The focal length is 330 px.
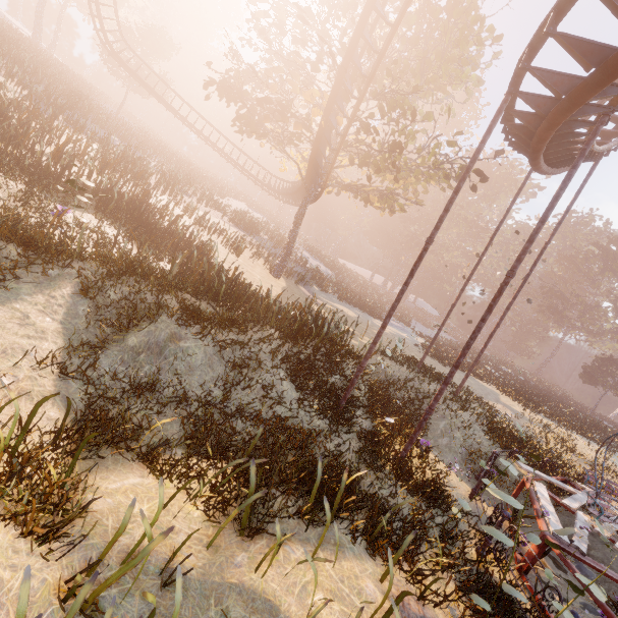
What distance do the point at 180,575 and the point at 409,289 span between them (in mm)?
73032

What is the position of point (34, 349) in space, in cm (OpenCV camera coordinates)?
(-503, 74, 588)

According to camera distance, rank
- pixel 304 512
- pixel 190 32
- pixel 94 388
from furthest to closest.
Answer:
pixel 190 32 > pixel 94 388 > pixel 304 512

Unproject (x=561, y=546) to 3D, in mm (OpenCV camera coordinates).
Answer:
(5187, 4879, 6783)

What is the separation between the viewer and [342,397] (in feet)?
31.4

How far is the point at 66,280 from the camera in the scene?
24.5 feet

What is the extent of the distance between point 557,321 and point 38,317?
63832 mm

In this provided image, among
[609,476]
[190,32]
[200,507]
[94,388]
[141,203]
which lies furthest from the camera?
[190,32]

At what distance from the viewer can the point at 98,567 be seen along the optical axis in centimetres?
340

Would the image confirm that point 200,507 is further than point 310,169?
No

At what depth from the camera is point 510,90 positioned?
7.44 meters

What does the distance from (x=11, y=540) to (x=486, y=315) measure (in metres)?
9.11

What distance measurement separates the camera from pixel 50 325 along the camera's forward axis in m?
6.55

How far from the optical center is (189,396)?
732cm

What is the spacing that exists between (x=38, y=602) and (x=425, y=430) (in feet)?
37.1

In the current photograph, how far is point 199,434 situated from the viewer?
6025 mm

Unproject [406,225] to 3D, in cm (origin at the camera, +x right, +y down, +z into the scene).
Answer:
(1721, -1473, 5774)

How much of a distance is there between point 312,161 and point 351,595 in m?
19.0

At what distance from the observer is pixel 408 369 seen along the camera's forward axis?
15.2 meters

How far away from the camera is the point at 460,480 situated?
401 inches

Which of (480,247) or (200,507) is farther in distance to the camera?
(480,247)

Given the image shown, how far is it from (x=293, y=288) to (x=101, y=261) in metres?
14.8

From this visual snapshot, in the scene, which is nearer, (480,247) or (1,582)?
(1,582)
